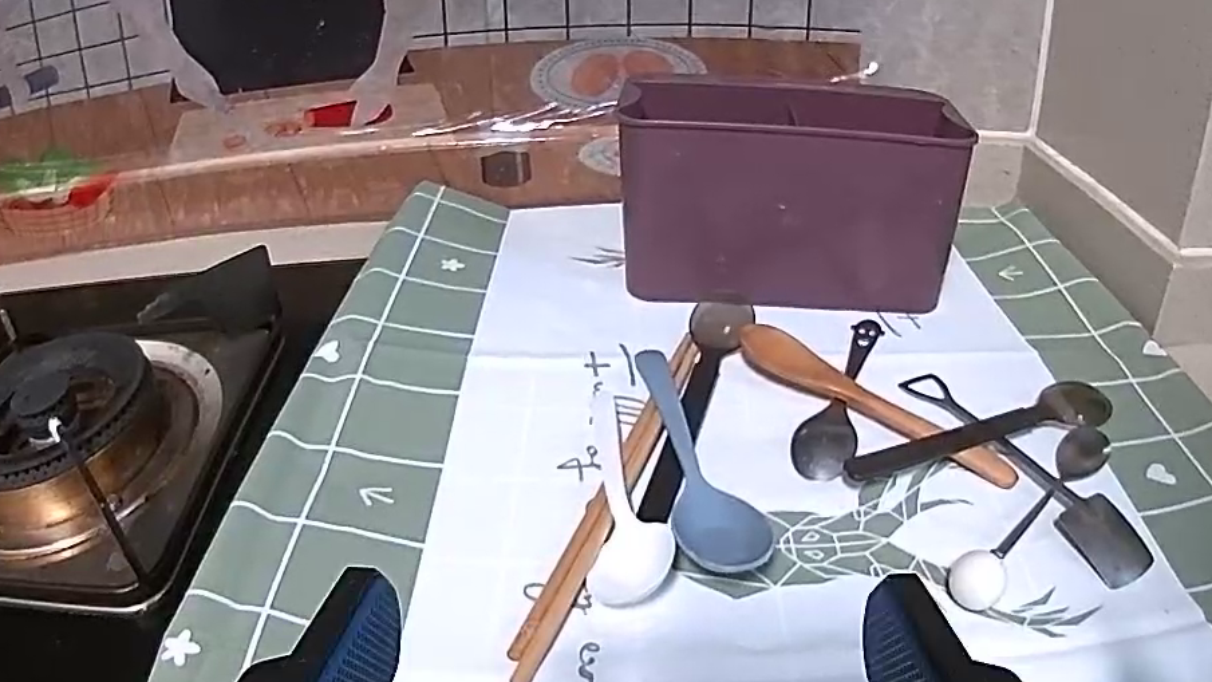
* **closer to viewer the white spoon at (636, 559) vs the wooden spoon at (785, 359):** The white spoon
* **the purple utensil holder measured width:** 17.8 cm
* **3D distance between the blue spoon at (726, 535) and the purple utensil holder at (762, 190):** 19.0 cm
